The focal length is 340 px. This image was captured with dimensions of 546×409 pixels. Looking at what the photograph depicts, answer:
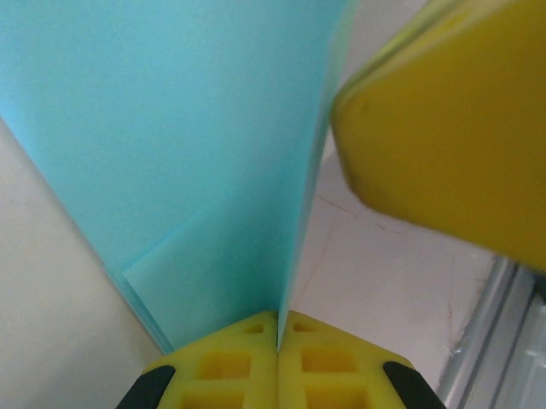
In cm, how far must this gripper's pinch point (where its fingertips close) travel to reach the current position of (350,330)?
3.4

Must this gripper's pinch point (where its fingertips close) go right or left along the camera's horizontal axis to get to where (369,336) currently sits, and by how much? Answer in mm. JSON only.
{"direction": "right", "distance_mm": 33}

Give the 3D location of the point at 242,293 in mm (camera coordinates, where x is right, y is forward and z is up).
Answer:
(-8, 92, -24)

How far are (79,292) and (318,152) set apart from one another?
0.074m

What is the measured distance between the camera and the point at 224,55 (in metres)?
0.087

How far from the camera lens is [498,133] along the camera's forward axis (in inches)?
1.13

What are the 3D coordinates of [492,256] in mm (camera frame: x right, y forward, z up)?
(115, 174, -27)

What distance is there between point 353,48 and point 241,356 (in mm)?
102

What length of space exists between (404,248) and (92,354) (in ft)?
0.360

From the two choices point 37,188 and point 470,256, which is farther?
point 470,256

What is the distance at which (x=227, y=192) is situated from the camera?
0.291 ft

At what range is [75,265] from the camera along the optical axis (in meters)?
0.069

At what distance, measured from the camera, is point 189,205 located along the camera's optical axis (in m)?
0.083

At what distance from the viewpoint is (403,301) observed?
13.1cm

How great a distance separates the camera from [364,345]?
70 mm

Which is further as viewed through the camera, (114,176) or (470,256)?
(470,256)

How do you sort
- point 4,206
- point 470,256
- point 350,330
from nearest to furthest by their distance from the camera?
point 4,206, point 350,330, point 470,256

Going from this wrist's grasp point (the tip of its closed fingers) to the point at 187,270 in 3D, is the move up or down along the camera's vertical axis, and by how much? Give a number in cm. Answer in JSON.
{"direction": "up", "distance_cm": 1.8}

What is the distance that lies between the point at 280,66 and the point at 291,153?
2.5 cm

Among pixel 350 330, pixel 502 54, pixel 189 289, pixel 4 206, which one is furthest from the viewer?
pixel 350 330

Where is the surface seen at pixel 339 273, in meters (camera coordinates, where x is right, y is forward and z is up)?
(0.022, 0.112, -0.023)

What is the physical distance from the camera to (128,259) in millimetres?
76

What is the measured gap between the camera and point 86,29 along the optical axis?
0.227 feet

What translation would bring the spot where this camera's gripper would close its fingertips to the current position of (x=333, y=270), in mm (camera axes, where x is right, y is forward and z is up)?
(18, 17, 13)

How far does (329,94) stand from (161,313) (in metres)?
0.081

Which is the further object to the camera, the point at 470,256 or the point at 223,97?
the point at 470,256

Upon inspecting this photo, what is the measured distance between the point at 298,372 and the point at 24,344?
5.3 centimetres
